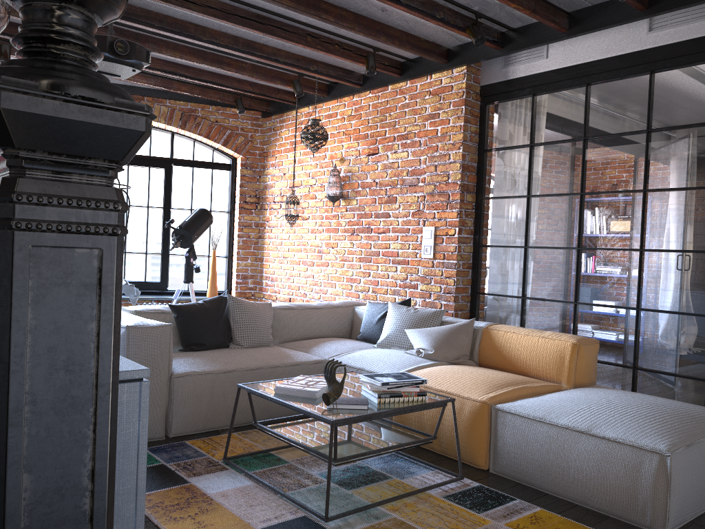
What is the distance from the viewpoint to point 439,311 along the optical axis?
439cm

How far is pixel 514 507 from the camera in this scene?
8.73ft

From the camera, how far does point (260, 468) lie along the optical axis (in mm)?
2995

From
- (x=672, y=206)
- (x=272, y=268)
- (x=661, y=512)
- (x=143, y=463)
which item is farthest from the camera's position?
(x=272, y=268)

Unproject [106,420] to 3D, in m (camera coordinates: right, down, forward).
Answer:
(-0.33, 0.20, 0.82)

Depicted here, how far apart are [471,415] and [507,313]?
162 cm

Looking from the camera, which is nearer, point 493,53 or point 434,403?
point 434,403

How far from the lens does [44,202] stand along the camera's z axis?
0.75 m

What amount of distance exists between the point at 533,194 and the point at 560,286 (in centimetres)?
71

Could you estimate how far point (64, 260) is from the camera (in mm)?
784

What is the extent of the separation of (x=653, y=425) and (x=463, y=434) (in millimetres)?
910

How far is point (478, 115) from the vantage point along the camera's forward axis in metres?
4.83

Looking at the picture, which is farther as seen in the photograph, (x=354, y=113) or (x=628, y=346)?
(x=354, y=113)

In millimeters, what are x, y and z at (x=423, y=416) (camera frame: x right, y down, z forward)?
(397, 823, 3400)

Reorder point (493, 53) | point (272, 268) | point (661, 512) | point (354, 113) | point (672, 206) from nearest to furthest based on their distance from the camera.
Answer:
point (661, 512) < point (672, 206) < point (493, 53) < point (354, 113) < point (272, 268)

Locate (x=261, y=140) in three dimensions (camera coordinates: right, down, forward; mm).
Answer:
(-1034, -1464, 6972)

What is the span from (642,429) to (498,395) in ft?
2.43

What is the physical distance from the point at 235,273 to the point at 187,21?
10.2 feet

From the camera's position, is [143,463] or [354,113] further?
[354,113]

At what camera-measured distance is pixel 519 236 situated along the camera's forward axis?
14.9 ft

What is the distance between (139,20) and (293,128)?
2.42 metres

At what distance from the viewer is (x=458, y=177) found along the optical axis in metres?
4.75

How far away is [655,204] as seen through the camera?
3801mm
